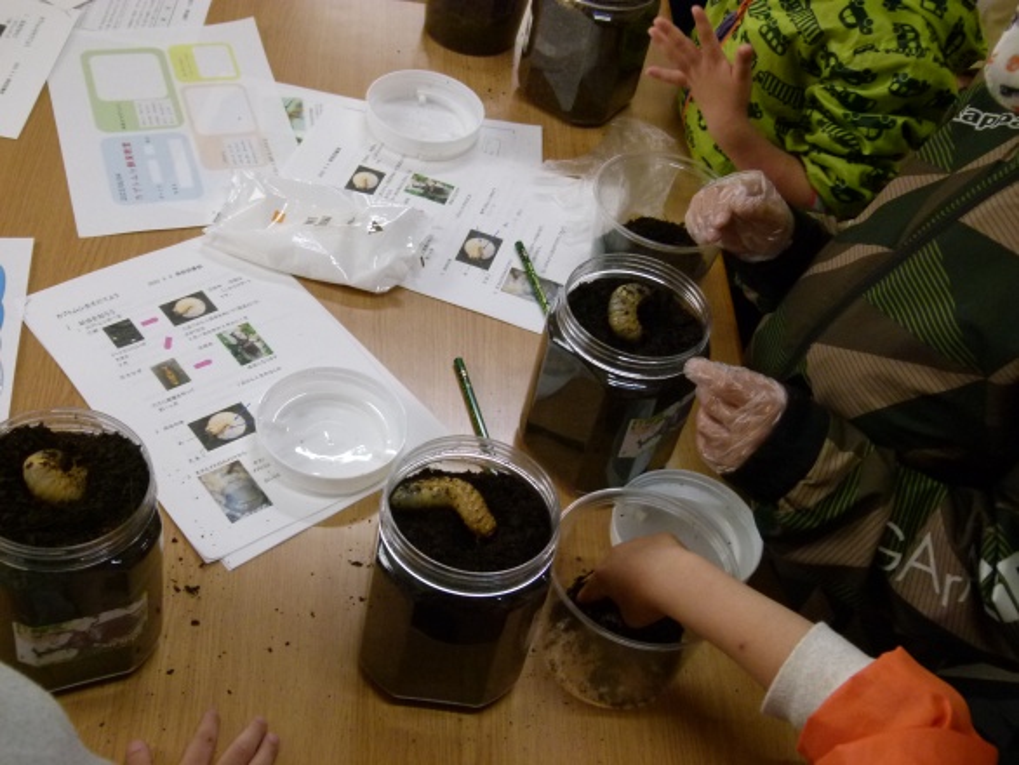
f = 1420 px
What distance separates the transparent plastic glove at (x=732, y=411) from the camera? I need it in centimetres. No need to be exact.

The depth is 89 centimetres.

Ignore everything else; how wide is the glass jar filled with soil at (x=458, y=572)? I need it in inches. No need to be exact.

Close to 4 inches.

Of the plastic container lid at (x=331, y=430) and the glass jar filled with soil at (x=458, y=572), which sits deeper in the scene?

It's the plastic container lid.

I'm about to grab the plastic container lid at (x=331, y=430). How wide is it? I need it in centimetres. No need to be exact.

About 10 centimetres across.

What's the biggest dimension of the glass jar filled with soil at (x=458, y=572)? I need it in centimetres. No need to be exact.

It comes to about 15 centimetres.

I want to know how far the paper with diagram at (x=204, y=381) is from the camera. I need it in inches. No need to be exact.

Roughly 38 inches from the viewpoint.

